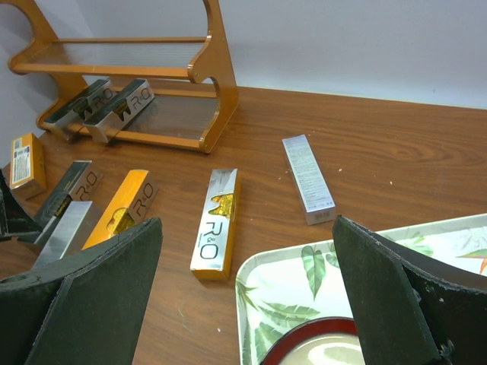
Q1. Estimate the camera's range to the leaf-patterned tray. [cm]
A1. 41.0 centimeters

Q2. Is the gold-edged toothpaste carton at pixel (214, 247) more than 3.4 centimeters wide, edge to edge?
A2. yes

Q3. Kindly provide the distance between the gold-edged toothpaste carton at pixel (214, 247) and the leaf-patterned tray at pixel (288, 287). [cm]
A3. 11.6 centimeters

